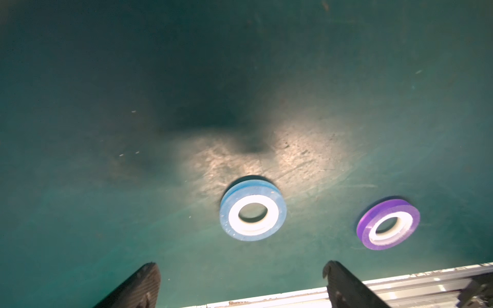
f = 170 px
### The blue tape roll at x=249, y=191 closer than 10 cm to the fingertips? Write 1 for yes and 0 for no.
1

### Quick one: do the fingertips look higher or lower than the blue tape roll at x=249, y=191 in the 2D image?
lower

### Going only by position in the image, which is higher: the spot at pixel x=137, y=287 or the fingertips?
the fingertips

